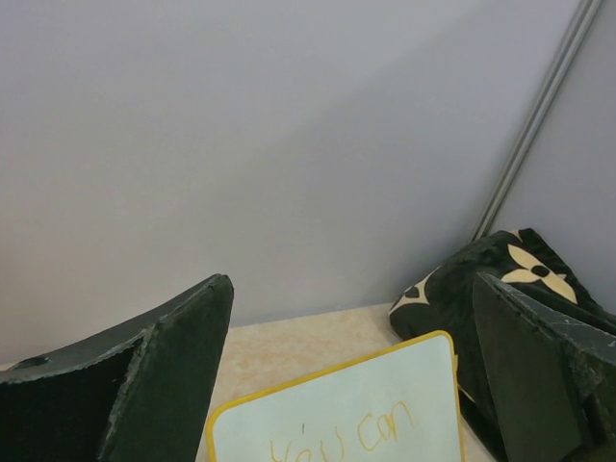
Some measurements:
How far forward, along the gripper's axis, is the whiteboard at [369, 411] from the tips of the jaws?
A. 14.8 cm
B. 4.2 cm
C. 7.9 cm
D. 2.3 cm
C
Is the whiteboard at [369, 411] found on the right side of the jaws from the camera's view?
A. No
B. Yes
B
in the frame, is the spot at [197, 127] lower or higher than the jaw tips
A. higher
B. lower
A
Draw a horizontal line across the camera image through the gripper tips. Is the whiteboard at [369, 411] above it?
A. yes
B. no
B
